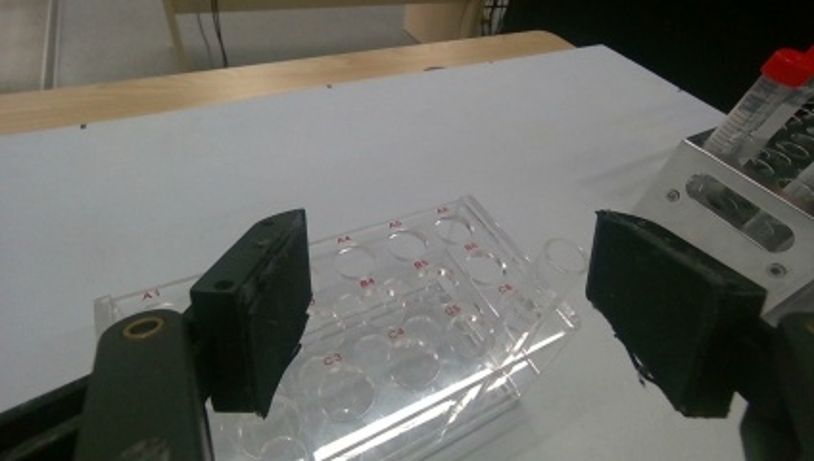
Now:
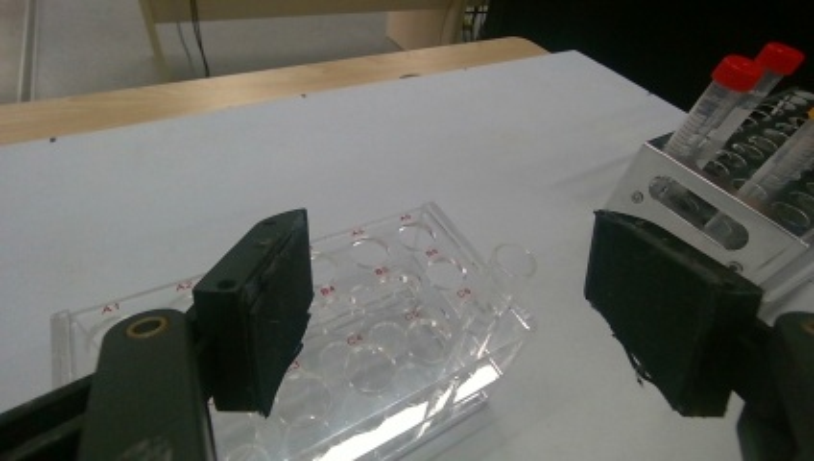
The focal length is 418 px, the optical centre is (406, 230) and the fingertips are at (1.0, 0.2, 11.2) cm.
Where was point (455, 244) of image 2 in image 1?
[495, 239]
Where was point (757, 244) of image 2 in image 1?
[803, 246]
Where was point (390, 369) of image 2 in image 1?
[427, 364]
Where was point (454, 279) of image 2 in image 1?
[493, 274]
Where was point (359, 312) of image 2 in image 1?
[393, 304]
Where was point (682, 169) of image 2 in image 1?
[723, 167]
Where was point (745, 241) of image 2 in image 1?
[791, 242]
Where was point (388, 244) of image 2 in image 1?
[426, 237]
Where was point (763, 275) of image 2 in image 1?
[809, 277]
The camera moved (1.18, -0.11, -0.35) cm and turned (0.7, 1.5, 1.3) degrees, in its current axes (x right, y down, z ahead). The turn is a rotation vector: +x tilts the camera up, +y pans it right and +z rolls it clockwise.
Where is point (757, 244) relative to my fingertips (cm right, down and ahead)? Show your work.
Same point in image 1: (803, 246)
Lens distortion: small
Corrected for the turn = (803, 246) rotated by (-0.7, -1.5, -1.3) degrees = (783, 242)
Shift in x = 783 − 757 = 26 px
Pixels from centre = 783 − 406 = 377 px
Depth = (focal length × move right − pixels from centre × move ahead) ÷ shift = (418 × 1.18 − 377 × (-0.35)) ÷ 26 = (493.24 − (-131.95)) ÷ 26 = 625.19 ÷ 26 = 24.0 cm
Right of the camera ≈ 20.4 cm
Down from the camera ≈ 0.8 cm
From the fingertips = (right, down, depth) − fingertips = (20.4, 0.8, 24.0) − (1.0, 0.2, 11.2) = (19.4, 0.6, 12.8) cm
Is that point where the fingertips would close? no
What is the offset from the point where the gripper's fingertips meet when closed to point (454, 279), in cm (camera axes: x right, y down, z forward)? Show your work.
Same point in image 1: (493, 274)
Lens distortion: small
Corrected for the turn = (493, 274) rotated by (-0.7, -1.5, -1.3) degrees = (483, 277)
Shift in x = 483 − 454 = 29 px
Pixels from centre = 483 − 406 = 77 px
Depth = (focal length × move right − pixels from centre × move ahead) ÷ shift = (418 × 1.18 − 77 × (-0.35)) ÷ 29 = (493.24 − (-26.95)) ÷ 29 = 520.19 ÷ 29 = 17.9 cm
Right of the camera = (x − centre x) × depth ÷ focal length = (454 − 406) × 17.9 ÷ 418 = 2.1 cm
Down from the camera = (y − centre y) × depth ÷ focal length = (279 − 230) × 17.9 ÷ 418 = 2.1 cm
From the fingertips = (right, down, depth) − fingertips = (2.1, 2.1, 17.9) − (1.0, 0.2, 11.2) = (1.1, 1.9, 6.7) cm
Is that point where the fingertips would close? no
